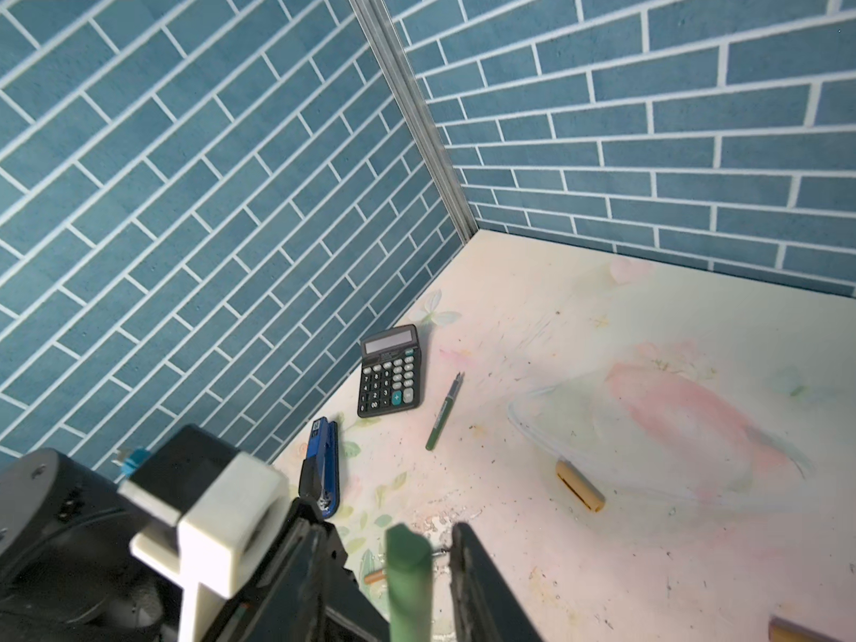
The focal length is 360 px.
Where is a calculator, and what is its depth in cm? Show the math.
Location: (390, 368)
Edge pixels: (387, 330), (389, 412)
Span in pixels = sqrt((389 - 387)^2 + (412 - 330)^2) = 82 px
Physical span: about 14.6 cm
Depth = focal length * physical span / span in pixels = 360 * 14.6 / 82 = 64.1 cm
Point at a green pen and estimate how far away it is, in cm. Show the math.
Location: (454, 389)
Edge pixels: (427, 450), (462, 372)
Span in pixels = sqrt((462 - 427)^2 + (450 - 372)^2) = 85 px
Physical span: about 12.6 cm
Depth = focal length * physical span / span in pixels = 360 * 12.6 / 85 = 53.4 cm
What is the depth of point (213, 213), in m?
0.549
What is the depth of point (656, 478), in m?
0.370
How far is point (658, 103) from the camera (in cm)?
38.3
